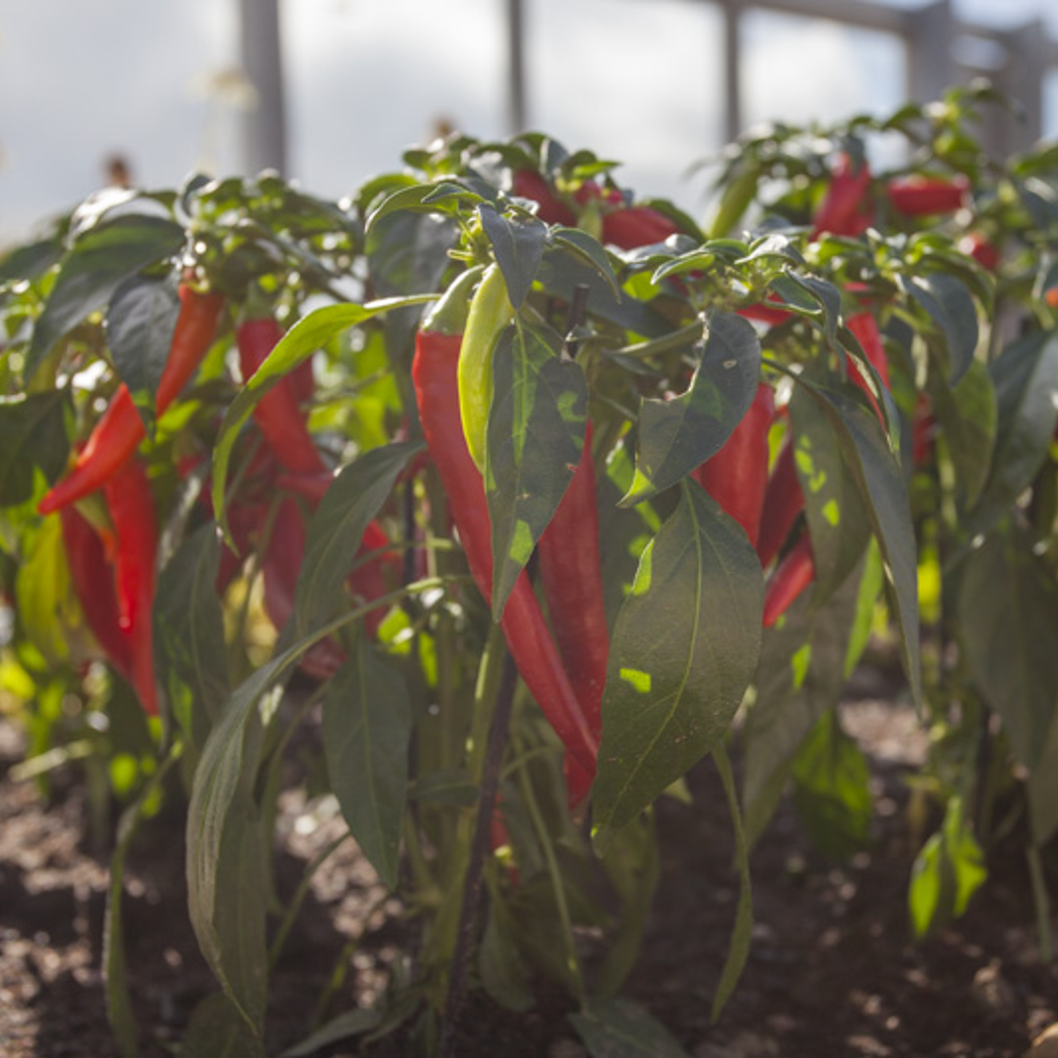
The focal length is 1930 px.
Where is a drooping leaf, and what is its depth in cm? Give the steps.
Position in the image: (675, 656)
Edge pixels: (624, 822), (715, 501)
Apparent size = sqrt((715 - 624)^2 + (822 - 501)^2) = 334 px
Actual size: about 8.5 cm
Distance from the camera = focal length * actual size / apparent size = 1930 * 8.5 / 334 = 49.1 cm
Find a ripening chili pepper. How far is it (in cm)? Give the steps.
Position in the image: (477, 538)
Edge pixels: (421, 328), (580, 800)
Apparent size = sqrt((580 - 421)^2 + (800 - 328)^2) = 498 px
Actual size: about 13.3 cm
Distance from the camera = focal length * actual size / apparent size = 1930 * 13.3 / 498 = 51.5 cm
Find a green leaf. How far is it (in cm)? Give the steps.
Position in the image: (235, 846)
Edge pixels: (243, 1021), (255, 671)
Apparent size = sqrt((255 - 243)^2 + (1021 - 671)^2) = 350 px
Actual size: about 10.1 cm
Distance from the camera = focal length * actual size / apparent size = 1930 * 10.1 / 350 = 55.7 cm
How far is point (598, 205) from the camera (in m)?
0.619
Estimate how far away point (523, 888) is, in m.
0.635
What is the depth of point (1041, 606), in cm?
67.1
